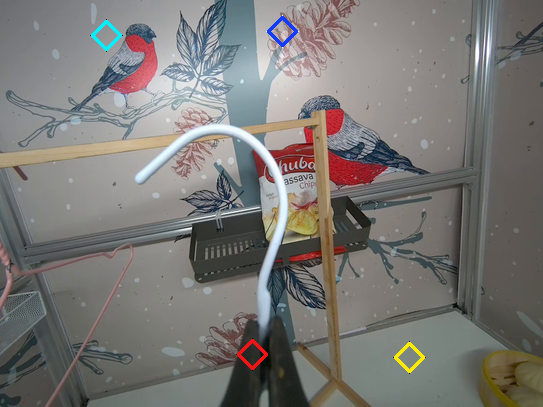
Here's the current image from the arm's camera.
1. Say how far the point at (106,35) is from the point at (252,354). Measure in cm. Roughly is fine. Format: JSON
{"result_cm": 67}
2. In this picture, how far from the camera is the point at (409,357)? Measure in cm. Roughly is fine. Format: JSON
{"result_cm": 63}
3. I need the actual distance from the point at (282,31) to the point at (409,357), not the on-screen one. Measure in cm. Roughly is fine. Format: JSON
{"result_cm": 84}
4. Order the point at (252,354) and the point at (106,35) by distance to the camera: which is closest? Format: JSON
{"result": "point at (252,354)"}
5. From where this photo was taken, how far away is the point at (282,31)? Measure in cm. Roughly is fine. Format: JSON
{"result_cm": 55}
